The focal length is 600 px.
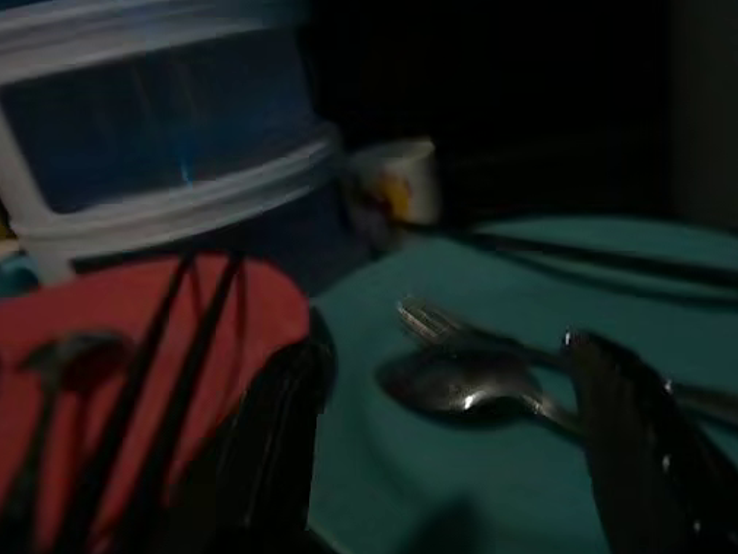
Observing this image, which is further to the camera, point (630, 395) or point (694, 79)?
point (694, 79)

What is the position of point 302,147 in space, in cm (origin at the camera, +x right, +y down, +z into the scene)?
(-4.5, -8.8, 40.8)

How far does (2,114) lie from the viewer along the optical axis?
34.3 cm

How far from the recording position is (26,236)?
38.1cm

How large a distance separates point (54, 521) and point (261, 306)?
116mm

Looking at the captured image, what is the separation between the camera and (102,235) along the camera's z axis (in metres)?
0.361

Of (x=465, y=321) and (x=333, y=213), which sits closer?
(x=465, y=321)

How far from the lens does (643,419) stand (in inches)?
3.08

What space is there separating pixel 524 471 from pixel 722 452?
0.374 feet

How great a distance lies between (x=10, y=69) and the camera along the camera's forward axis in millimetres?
330

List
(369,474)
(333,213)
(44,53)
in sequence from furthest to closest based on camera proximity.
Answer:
1. (333,213)
2. (44,53)
3. (369,474)

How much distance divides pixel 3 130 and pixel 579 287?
0.325m

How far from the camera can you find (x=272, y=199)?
37.5 centimetres

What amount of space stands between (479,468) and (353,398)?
0.189 ft

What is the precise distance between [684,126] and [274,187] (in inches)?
11.29

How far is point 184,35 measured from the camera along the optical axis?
0.335 m

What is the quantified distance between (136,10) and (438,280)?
21.7 centimetres

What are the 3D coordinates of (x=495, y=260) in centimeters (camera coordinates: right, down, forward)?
(6.3, -0.8, 29.1)

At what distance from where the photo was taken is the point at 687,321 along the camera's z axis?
0.228m

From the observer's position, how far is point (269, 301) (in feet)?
0.878

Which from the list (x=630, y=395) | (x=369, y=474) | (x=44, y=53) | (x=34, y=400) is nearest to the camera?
(x=630, y=395)

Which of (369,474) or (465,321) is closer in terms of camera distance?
(369,474)

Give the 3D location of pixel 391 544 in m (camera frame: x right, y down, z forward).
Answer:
(0.006, 0.071, 0.158)
